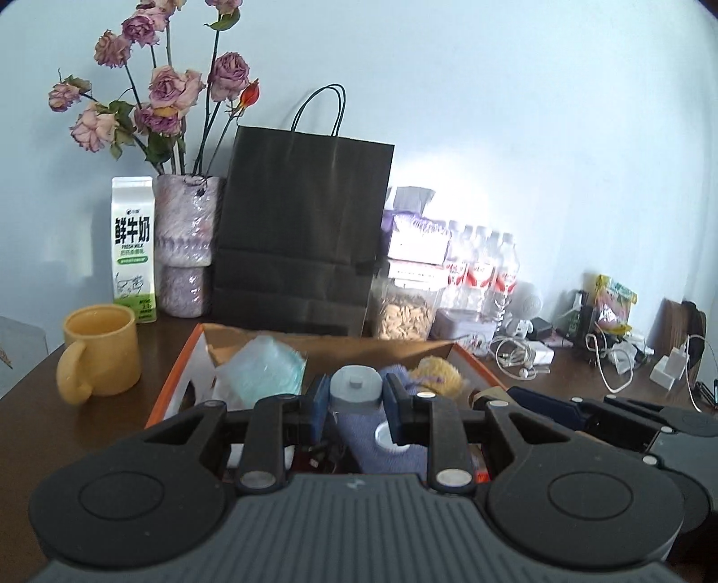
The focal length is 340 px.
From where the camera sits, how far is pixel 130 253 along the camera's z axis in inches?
16.71

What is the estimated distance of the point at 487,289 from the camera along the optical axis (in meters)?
0.648

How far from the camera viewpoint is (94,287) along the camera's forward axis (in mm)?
587

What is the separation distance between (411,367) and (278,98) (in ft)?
1.681

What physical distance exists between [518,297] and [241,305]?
1.816 ft

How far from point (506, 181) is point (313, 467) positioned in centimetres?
64.8

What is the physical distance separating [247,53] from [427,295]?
56.7 centimetres

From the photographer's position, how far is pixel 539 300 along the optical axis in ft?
2.123

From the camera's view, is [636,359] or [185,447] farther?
[636,359]

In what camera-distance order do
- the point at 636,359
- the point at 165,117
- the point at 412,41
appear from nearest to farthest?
the point at 165,117 < the point at 412,41 < the point at 636,359

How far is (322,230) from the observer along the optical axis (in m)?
0.512

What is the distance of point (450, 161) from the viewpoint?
602mm

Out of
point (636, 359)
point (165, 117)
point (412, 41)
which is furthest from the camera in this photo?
point (636, 359)

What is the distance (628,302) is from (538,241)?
0.401 m

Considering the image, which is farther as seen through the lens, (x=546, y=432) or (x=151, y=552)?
(x=546, y=432)

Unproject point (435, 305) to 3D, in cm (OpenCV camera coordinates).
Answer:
(13.4, 1.0, 56.5)

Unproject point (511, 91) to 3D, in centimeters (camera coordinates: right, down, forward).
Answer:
(33.4, -44.8, 56.5)

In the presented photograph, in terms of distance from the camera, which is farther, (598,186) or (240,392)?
(598,186)

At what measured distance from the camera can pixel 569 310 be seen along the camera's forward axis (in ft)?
2.463

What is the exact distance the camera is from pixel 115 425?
10.02 inches

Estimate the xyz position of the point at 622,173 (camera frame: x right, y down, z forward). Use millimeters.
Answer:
(726, -344, 653)

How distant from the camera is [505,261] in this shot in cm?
64.7

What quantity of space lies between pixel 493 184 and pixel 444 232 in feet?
0.735
